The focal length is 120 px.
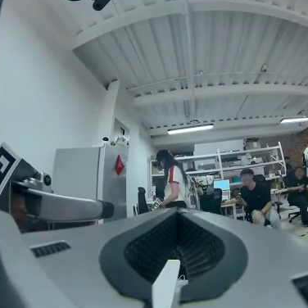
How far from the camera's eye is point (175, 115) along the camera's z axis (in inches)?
122.74

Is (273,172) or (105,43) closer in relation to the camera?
(105,43)

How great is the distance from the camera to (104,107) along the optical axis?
6.077 ft

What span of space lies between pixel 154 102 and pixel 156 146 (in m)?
2.031

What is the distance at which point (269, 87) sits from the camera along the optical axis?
5.191 ft

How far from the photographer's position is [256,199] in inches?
59.46

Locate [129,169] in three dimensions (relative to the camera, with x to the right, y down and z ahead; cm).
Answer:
(-42.7, 26.6, 219.7)

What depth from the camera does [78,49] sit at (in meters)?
1.334

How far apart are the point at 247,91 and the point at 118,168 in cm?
252.6

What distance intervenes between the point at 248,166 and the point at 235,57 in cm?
268.6

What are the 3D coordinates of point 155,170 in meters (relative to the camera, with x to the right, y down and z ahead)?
(0.030, 0.491, 3.621)

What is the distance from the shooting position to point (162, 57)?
4.961 feet

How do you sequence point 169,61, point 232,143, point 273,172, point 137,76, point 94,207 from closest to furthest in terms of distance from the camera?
point 94,207, point 169,61, point 137,76, point 273,172, point 232,143

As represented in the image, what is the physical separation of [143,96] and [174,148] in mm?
2345

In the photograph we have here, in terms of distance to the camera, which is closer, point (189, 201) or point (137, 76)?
point (189, 201)

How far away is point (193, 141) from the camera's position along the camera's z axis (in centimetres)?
378.9

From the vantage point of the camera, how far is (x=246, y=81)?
1701mm
